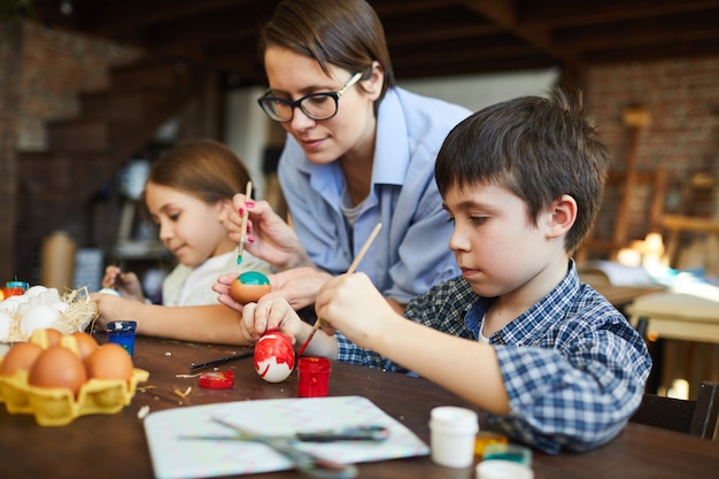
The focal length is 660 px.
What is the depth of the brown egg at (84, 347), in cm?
85.0
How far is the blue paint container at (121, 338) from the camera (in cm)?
115.4
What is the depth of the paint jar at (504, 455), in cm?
73.3
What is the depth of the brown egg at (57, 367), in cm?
78.0
